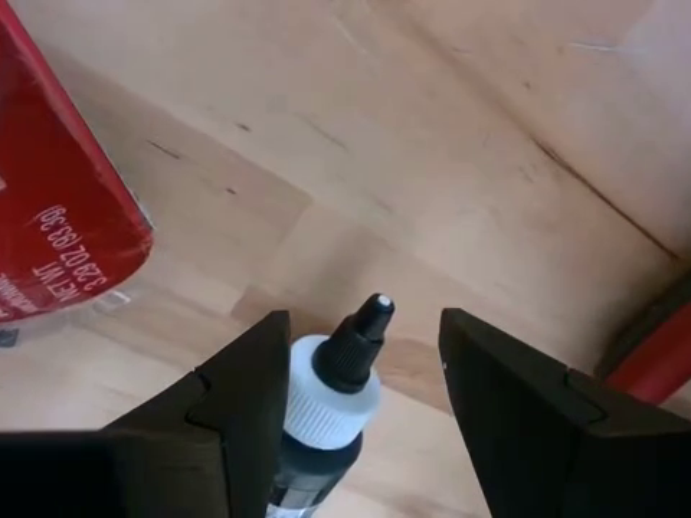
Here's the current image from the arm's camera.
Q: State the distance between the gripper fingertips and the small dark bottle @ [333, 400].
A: 1.9 cm.
